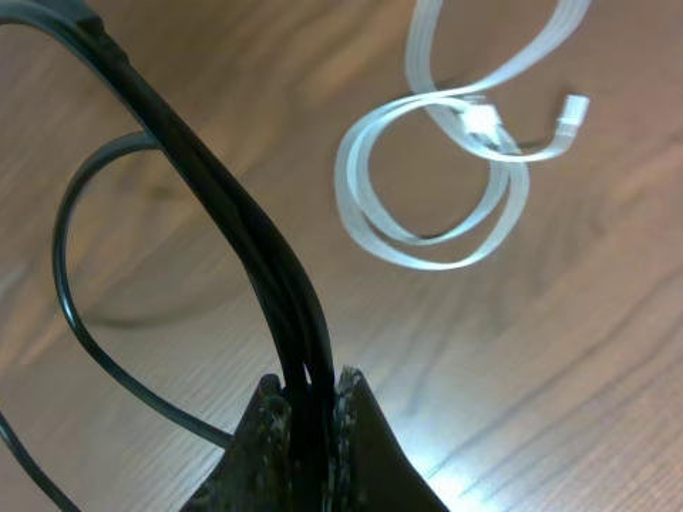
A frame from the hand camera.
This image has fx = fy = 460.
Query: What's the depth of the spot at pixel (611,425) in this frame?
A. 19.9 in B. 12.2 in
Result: B.
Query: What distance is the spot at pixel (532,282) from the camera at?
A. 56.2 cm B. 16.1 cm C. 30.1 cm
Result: C.
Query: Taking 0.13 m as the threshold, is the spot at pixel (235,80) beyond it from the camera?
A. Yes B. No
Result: A.
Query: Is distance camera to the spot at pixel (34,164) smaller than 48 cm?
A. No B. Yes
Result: B.
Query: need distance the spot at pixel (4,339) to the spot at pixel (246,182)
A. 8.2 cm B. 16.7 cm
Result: B.
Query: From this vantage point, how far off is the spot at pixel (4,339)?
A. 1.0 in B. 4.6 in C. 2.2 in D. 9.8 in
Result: D.
